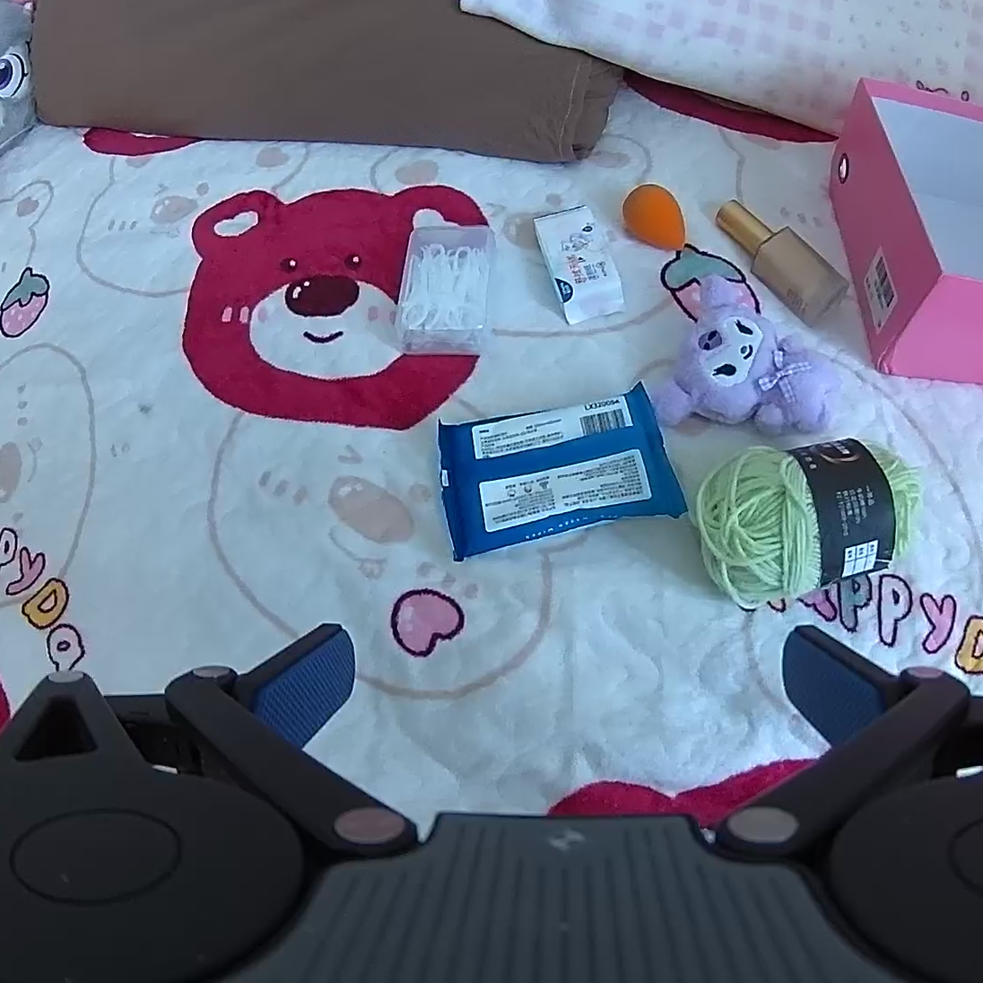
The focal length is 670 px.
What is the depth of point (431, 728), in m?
0.314
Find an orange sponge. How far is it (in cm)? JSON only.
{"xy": [653, 219], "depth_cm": 44.1}
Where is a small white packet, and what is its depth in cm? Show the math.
Pixel: (573, 239)
Edges: (550, 273), (609, 254)
Apparent span = √((609 - 550)² + (273 - 254)²) = 62 px
Real span ≈ 4.2 cm
Depth = focal length · real span / apparent span = 670 · 4.2 / 62 = 45.4 cm
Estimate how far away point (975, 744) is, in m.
0.079
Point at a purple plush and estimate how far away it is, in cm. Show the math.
Pixel: (737, 373)
Edges: (684, 347), (828, 412)
Apparent span = √((828 - 684)² + (412 - 347)²) = 158 px
Real span ≈ 9.5 cm
Depth = focal length · real span / apparent span = 670 · 9.5 / 158 = 40.3 cm
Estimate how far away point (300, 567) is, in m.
0.349
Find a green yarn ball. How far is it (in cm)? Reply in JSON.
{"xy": [752, 515], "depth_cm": 30.8}
